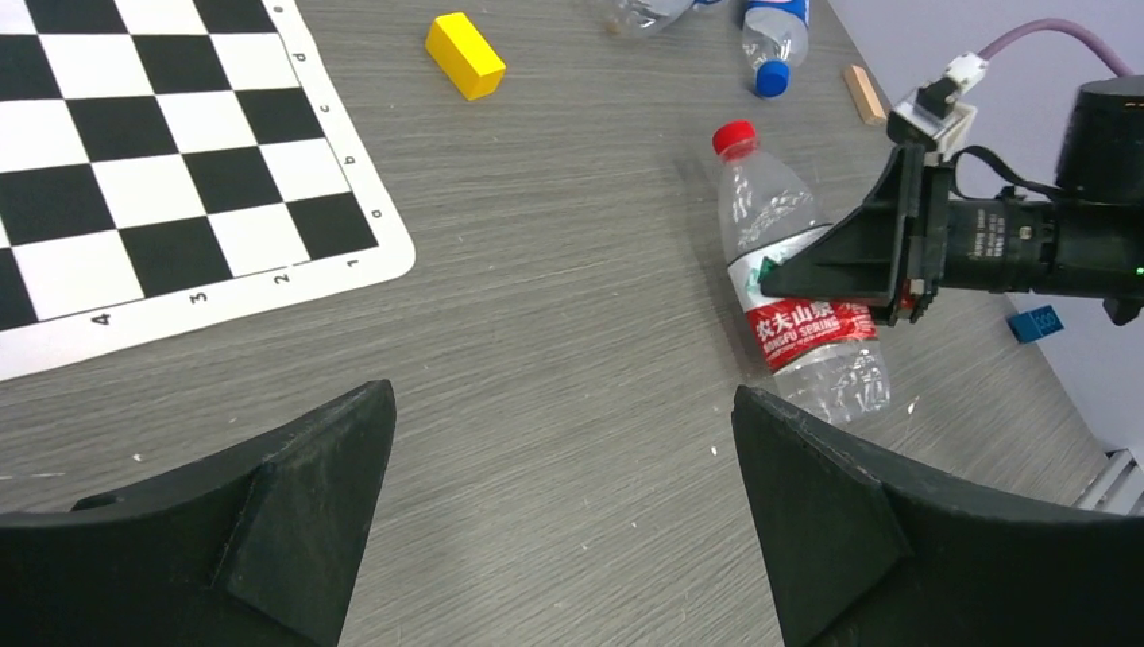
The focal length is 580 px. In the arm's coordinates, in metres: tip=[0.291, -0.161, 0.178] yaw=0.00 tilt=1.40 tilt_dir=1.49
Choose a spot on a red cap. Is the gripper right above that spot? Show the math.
Red cap: pixel (737, 134)
Going straight down, the gripper lands at: (413, 511)
Offset right in the image ≈ 0.193 m
Offset up in the image ≈ 0.283 m
Image right, in the arm's axes = (cos(yaw), sin(yaw)) = (cos(0.00), sin(0.00)) = (1.000, 0.000)
Image up, in the arm's axes = (-sin(yaw), cos(yaw)) = (0.000, 1.000)
Move = offset right × image right + offset up × image up = 0.193 × (1.000, 0.000) + 0.283 × (0.000, 1.000) = (0.193, 0.283) m
New position = tip + move = (0.291, -0.161) + (0.193, 0.283) = (0.484, 0.122) m
Length of the move = √(0.193² + 0.283²) = 0.343 m
Lined up (within 0.02 m)? 0.343 ≥ 0.02, so no
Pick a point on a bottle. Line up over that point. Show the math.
Bottle: pixel (816, 337)
Going straight down, the gripper lands at: (413, 511)
Offset right in the image ≈ 0.233 m
Offset up in the image ≈ 0.120 m
Image right, in the arm's axes = (cos(yaw), sin(yaw)) = (cos(0.00), sin(0.00)) = (1.000, 0.000)
Image up, in the arm's axes = (-sin(yaw), cos(yaw)) = (0.000, 1.000)
Move = offset right × image right + offset up × image up = 0.233 × (1.000, 0.000) + 0.120 × (0.000, 1.000) = (0.233, 0.120) m
New position = tip + move = (0.291, -0.161) + (0.233, 0.120) = (0.524, -0.041) m
Length of the move = √(0.233² + 0.120²) = 0.262 m
Lined up before moving (within 0.02 m)? 0.262 ≥ 0.02, so no
